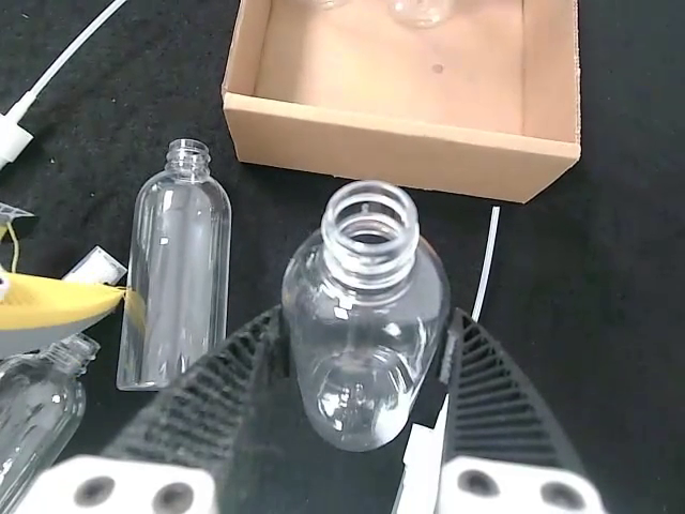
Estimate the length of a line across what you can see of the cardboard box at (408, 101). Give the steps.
True size ≈ 14.7 cm
Edges: (224, 101), (579, 101)
Apparent size = 579 − 224 = 355 px
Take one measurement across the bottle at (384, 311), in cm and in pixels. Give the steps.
True size ≈ 4.1 cm
Edges: (289, 329), (448, 300)
Apparent size = √((448 − 289)² + (329 − 300)²) = 162 px
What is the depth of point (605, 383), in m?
0.227
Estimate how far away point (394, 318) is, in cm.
11.6
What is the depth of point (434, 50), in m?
0.261
